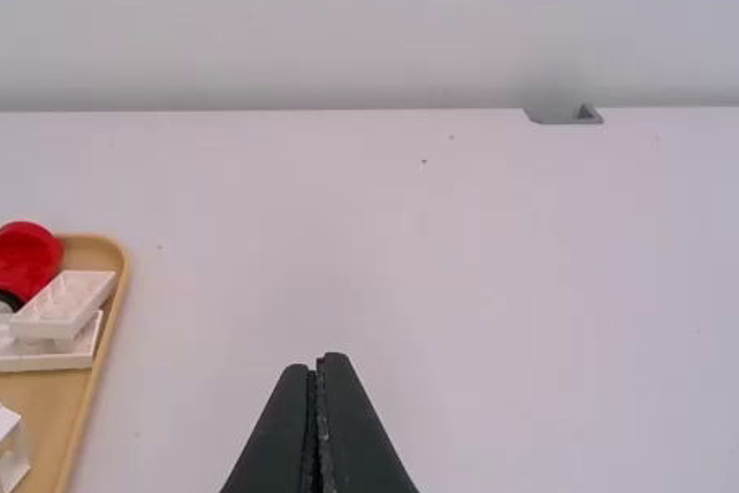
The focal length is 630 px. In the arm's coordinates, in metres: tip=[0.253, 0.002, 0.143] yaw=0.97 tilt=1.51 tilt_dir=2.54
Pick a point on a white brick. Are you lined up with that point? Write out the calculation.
White brick: pixel (65, 303)
Spot straight below the gripper: below the image
Gap right in the image ~ -0.131 m
Gap up in the image ~ 0.189 m
Image right, in the arm's axes = (cos(yaw), sin(yaw)) = (cos(0.97), sin(0.97)) = (0.565, 0.825)
Image up, in the arm's axes = (-sin(yaw), cos(yaw)) = (-0.825, 0.565)
Move = gap right * image right + gap up * image up = -0.131 * (0.565, 0.825) + 0.189 * (-0.825, 0.565) = (-0.230, -0.001) m
Goal = tip + move = (0.253, 0.002) + (-0.230, -0.001) = (0.023, 0.001) m
Length of the move = sqrt((-0.230)**2 + (-0.001)**2) = 0.230 m
Lined up (within 0.02 m)? 0.230 >= 0.02, so no
